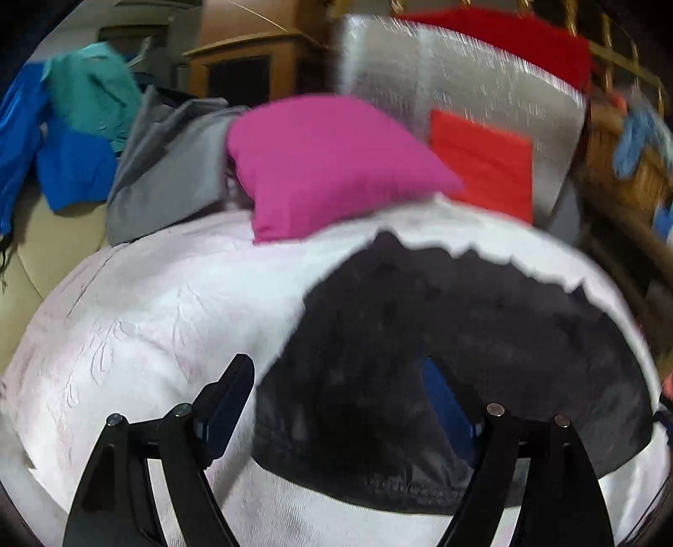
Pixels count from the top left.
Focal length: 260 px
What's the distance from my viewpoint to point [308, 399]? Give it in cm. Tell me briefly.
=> The distance from the camera to point [308, 399] is 14.1 centimetres.
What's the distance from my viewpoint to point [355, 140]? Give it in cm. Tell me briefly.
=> The distance from the camera to point [355, 140] is 40.2 centimetres.
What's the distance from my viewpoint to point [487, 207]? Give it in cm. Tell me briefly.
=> The distance from the camera to point [487, 207] is 62.9 centimetres.
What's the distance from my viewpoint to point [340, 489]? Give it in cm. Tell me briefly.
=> The distance from the camera to point [340, 489] is 11.5 centimetres.
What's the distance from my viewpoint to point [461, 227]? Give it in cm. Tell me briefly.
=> The distance from the camera to point [461, 227] is 46.5 centimetres.
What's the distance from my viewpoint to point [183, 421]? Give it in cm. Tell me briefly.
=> The distance from the camera to point [183, 421] is 6.1 centimetres.
